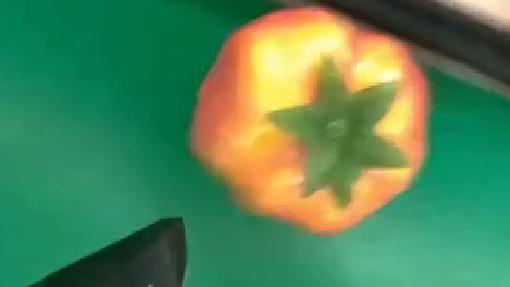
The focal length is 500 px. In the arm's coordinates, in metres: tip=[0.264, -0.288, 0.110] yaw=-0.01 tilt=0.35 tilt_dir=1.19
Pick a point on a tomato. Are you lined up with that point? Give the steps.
Tomato: at (315, 124)
Where the gripper would land: (337, 202)
Error right in the image: about -0.008 m
Error up in the image: about 0.025 m
Image right, in the arm's axes = (cos(yaw), sin(yaw)) = (cos(-0.01), sin(-0.01)) = (1.000, -0.010)
Image up, in the arm's axes = (-sin(yaw), cos(yaw)) = (0.010, 1.000)
Move = error right * image right + error up * image up = -0.008 * (1.000, -0.010) + 0.025 * (0.010, 1.000) = (-0.008, 0.025) m
New position = tip + move = (0.264, -0.288) + (-0.008, 0.025) = (0.256, -0.263) m
Length of the move = sqrt((-0.008)^2 + 0.025^2) = 0.026 m
Lined up (within 0.02 m)? 0.026 >= 0.02, so no
